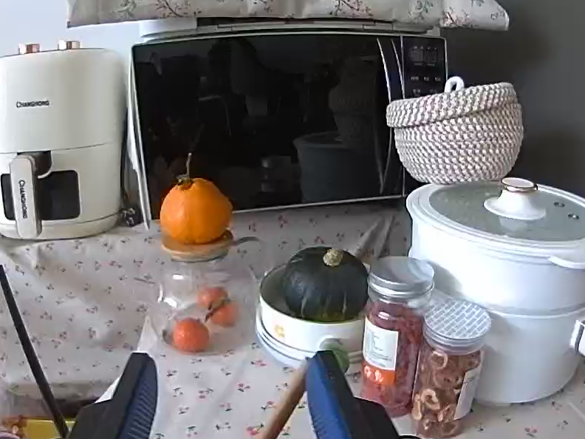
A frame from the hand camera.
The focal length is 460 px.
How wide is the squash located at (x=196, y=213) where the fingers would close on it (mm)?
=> 74 mm
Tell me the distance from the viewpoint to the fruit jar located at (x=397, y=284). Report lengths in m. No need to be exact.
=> 0.36 m
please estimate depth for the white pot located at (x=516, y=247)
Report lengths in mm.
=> 318 mm
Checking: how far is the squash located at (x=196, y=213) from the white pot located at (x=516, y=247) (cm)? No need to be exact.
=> 32 cm
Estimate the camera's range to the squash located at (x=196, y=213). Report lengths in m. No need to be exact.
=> 0.49 m
